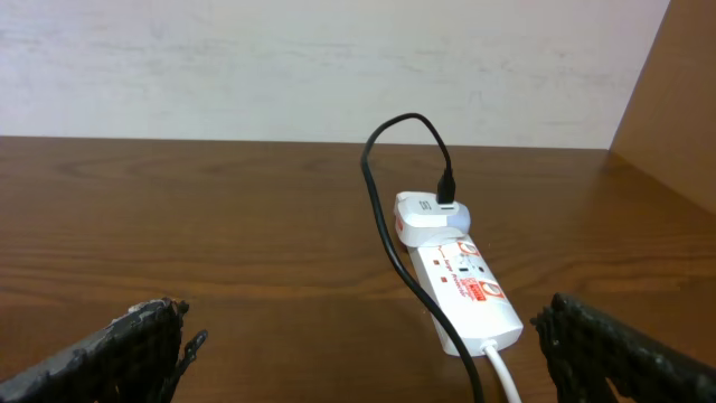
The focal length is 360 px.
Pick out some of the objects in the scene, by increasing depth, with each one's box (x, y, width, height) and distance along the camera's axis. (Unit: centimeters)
1. white power strip: [408, 235, 116, 121], 31.5 cm
2. white USB charger: [394, 191, 130, 211], 32.5 cm
3. black USB cable: [360, 113, 124, 290], 34.7 cm

